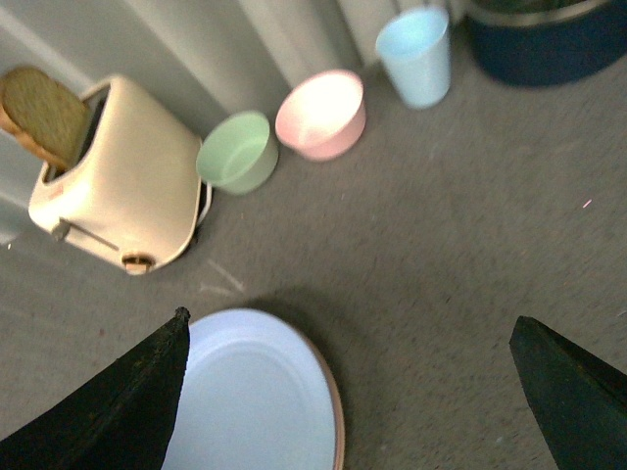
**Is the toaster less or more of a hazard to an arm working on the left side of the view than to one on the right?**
more

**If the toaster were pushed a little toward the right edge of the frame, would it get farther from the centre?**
no

